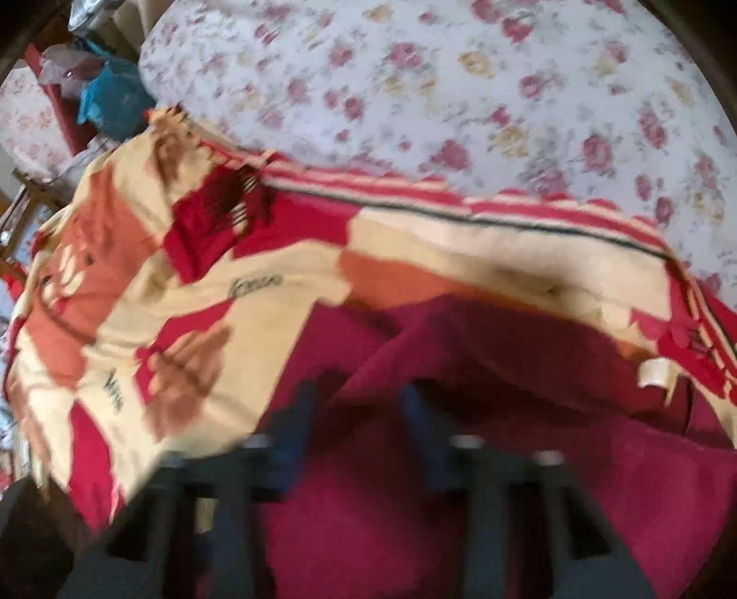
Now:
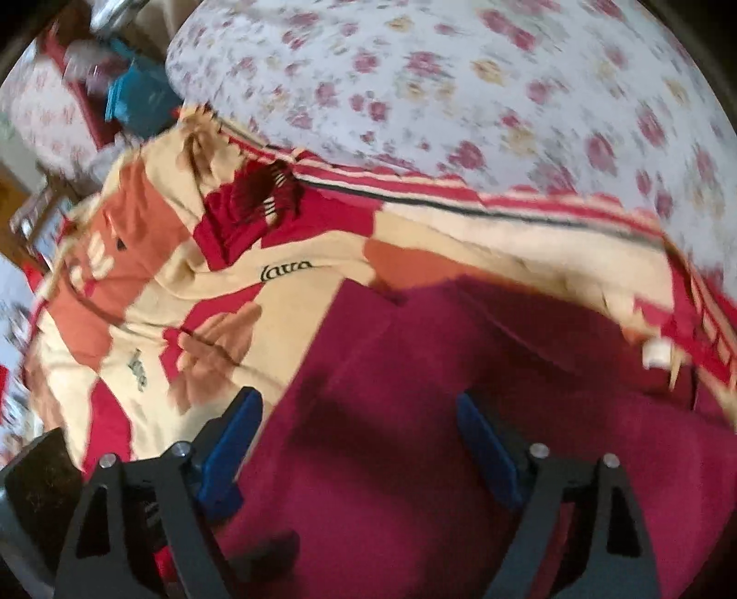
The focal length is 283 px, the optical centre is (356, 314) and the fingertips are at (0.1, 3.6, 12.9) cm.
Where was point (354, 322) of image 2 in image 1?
[328, 345]
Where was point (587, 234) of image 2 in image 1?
[580, 241]
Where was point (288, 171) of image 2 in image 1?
[257, 175]
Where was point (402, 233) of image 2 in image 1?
[380, 243]
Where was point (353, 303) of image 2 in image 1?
[327, 323]
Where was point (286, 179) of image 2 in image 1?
[256, 184]
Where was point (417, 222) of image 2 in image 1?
[396, 230]
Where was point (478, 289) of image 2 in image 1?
[462, 307]
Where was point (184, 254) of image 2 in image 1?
[153, 267]
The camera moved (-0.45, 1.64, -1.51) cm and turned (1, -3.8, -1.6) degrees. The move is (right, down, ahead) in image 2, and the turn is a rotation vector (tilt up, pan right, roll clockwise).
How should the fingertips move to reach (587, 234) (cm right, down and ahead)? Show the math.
Match in image 1: (580, 241)
Lens distortion: too large to triangulate
Depth by eye ≈ 15.3 cm
Right of the camera ≈ 17.3 cm
Down from the camera ≈ -6.0 cm
Offset = (right, down, depth) − fingertips = (17.3, -6.0, 15.3) − (0.1, 3.6, 12.9) = (17.2, -9.6, 2.4) cm
Would closing now pinch that exact spot? no
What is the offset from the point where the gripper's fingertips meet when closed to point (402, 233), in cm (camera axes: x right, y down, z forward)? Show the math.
Match in image 1: (380, 243)
Lens distortion: too large to triangulate
Depth by eye ≈ 22.0 cm
Right of the camera ≈ 3.7 cm
Down from the camera ≈ -6.6 cm
Offset = (right, down, depth) − fingertips = (3.7, -6.6, 22.0) − (0.1, 3.6, 12.9) = (3.6, -10.2, 9.1) cm
Would closing now pinch that exact spot? no
